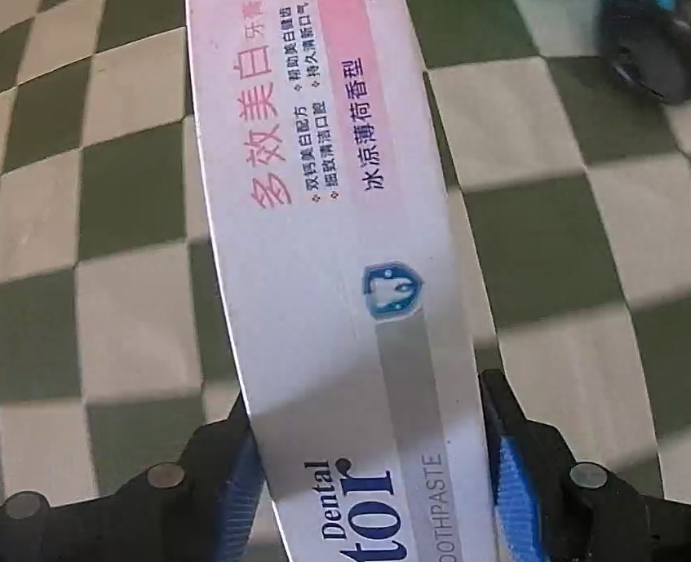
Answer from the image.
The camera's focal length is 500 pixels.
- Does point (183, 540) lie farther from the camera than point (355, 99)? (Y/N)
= N
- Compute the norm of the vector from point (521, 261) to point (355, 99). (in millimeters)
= 202
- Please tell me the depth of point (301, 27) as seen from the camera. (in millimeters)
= 93
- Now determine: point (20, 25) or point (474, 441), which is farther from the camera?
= point (20, 25)
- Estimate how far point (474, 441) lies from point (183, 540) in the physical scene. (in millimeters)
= 58
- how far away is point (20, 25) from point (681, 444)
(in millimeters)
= 624
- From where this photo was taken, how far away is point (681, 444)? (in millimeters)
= 234
